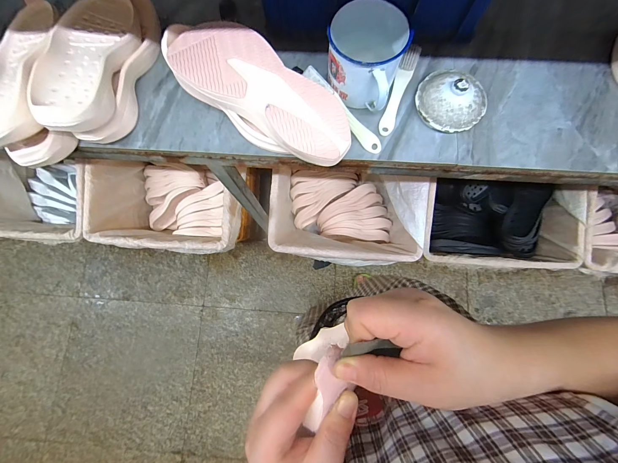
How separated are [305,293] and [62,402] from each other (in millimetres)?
1249

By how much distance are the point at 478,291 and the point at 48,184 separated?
1.89 m

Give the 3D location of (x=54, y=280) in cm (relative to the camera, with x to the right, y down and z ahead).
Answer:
(-126.3, 24.4, 137.3)

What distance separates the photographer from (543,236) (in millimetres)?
937

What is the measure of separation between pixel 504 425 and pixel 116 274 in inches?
63.87

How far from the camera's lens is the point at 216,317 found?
1318 mm

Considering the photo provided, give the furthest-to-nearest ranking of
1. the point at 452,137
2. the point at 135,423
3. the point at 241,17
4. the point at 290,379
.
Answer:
the point at 135,423
the point at 241,17
the point at 452,137
the point at 290,379

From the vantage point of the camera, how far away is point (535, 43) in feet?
1.50

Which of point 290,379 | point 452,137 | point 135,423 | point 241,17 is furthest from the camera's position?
point 135,423

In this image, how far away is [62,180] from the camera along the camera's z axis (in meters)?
1.12

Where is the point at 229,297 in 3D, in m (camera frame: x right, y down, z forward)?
(-0.382, 0.319, 1.328)

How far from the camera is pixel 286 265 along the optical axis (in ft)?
4.37

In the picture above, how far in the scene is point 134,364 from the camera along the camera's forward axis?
1.29 meters

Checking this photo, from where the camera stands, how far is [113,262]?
1.38 metres

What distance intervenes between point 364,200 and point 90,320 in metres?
1.42

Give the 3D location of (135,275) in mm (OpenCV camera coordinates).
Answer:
(-864, 220, 1375)

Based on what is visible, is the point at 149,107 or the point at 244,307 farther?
the point at 244,307

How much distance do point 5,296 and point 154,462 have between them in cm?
111.2

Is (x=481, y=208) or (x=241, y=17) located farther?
(x=481, y=208)

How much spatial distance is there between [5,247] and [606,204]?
2839mm

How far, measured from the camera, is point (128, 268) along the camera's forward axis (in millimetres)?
1378

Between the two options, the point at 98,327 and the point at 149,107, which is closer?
the point at 149,107

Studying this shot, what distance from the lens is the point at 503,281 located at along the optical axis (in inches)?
51.64
